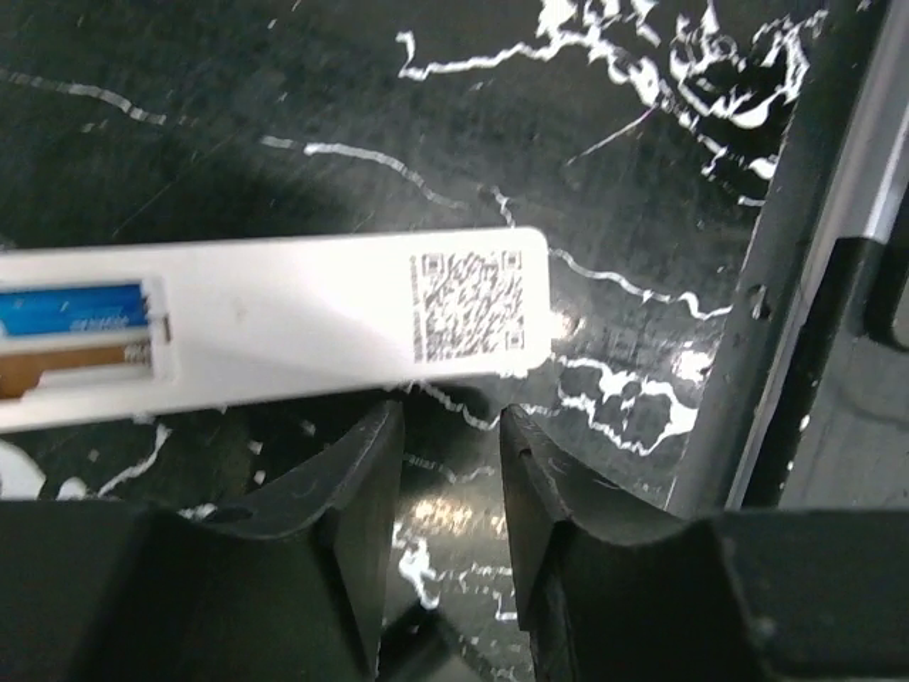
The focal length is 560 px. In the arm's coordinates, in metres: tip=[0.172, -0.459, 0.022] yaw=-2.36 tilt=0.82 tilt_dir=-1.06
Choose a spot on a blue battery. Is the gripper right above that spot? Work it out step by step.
Blue battery: at (80, 309)
Where the gripper would land: (441, 411)
Gap right in the picture ~ -0.084 m
Gap up in the picture ~ 0.030 m
Picture right, in the arm's axes = (cos(yaw), sin(yaw)) = (cos(-2.36), sin(-2.36)) = (-0.710, -0.704)
Picture up, in the arm's axes = (-sin(yaw), cos(yaw)) = (0.704, -0.710)
Move = gap right * picture right + gap up * picture up = -0.084 * (-0.710, -0.704) + 0.030 * (0.704, -0.710) = (0.081, 0.038) m
Goal = tip + move = (0.172, -0.459) + (0.081, 0.038) = (0.253, -0.421) m
Length of the move = sqrt(0.081**2 + 0.038**2) = 0.089 m
Lined up (within 0.02 m)? 0.089 >= 0.02, so no
